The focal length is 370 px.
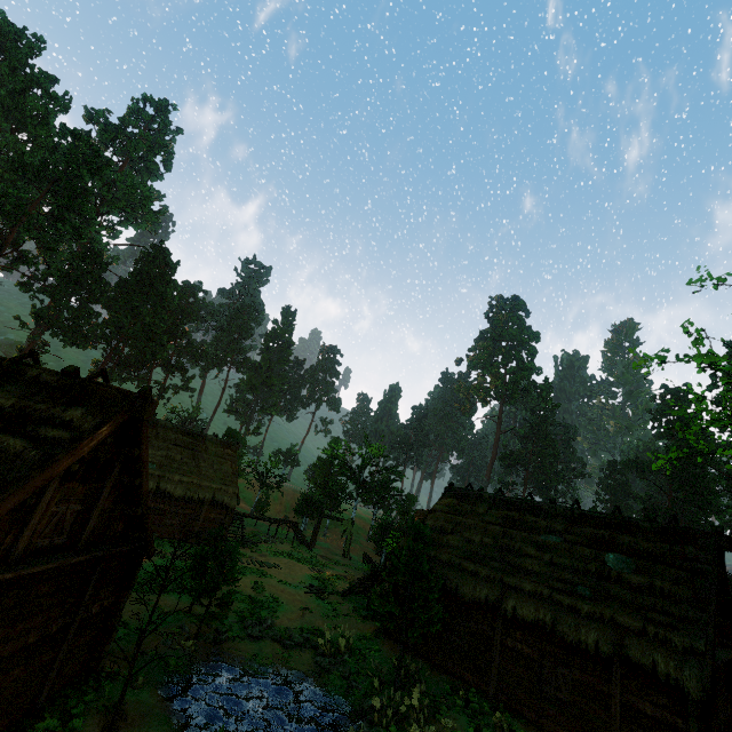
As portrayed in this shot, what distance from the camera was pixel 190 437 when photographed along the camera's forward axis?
30.5 m

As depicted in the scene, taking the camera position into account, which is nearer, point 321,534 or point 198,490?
point 198,490

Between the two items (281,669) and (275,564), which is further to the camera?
(275,564)

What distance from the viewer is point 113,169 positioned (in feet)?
212

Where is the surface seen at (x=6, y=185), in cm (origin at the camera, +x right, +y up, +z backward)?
(-3612, 1809, -3675)

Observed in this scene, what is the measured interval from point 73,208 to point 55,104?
23.7 m

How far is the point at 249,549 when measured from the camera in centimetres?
2941

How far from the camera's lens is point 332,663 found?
15.4 metres

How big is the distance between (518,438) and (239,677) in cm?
6715

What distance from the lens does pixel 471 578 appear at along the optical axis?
16.1m

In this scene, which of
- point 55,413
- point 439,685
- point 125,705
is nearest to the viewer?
point 55,413

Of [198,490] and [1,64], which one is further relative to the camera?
[1,64]

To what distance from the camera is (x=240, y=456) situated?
169 feet

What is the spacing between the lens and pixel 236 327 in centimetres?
6800

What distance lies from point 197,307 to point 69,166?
28903 mm

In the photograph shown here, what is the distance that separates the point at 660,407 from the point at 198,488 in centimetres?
7552

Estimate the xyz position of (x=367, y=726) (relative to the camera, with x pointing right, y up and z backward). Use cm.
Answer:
(6, -1179, -1195)

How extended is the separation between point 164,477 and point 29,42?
71.9 m

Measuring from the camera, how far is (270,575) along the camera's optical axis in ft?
77.4

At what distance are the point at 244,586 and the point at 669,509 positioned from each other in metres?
66.8

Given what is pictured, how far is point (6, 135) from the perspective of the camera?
157 feet

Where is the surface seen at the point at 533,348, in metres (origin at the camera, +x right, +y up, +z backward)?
(35.37, 3.74, -77.25)

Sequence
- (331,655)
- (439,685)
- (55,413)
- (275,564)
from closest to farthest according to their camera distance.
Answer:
(55,413) → (439,685) → (331,655) → (275,564)
